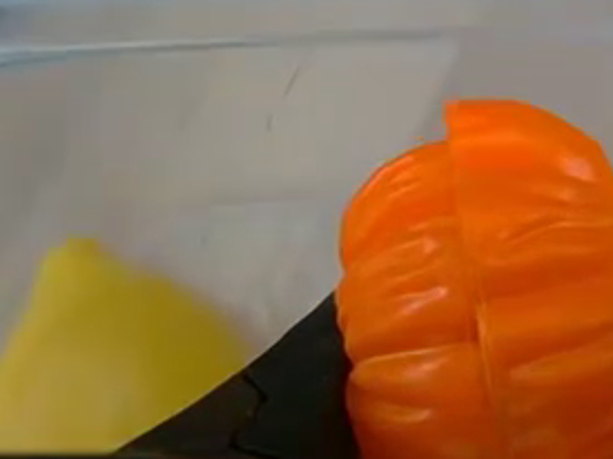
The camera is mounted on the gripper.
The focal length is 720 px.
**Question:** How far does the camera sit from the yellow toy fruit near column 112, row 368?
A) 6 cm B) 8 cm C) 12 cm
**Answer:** C

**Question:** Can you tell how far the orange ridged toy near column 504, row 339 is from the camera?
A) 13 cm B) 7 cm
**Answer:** B

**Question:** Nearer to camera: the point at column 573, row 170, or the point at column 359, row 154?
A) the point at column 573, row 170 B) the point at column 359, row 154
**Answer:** A

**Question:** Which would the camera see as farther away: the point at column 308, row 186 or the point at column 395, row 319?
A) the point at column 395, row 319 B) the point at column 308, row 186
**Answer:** B

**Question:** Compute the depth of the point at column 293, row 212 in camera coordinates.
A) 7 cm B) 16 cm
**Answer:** B

